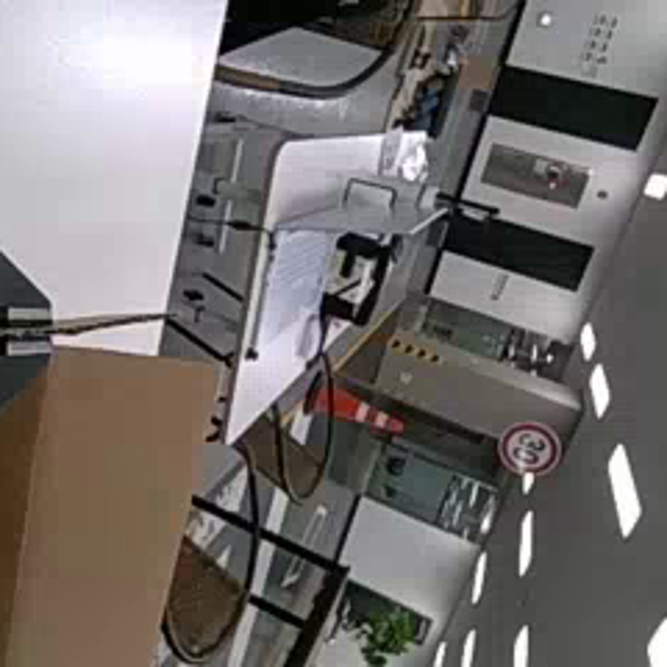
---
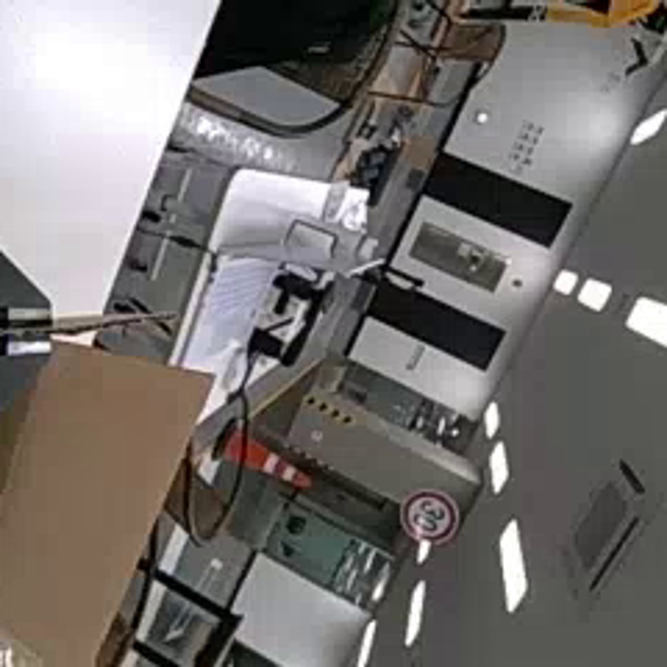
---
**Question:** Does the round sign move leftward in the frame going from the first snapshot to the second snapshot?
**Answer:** yes

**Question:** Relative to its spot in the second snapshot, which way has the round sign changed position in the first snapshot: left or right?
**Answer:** right

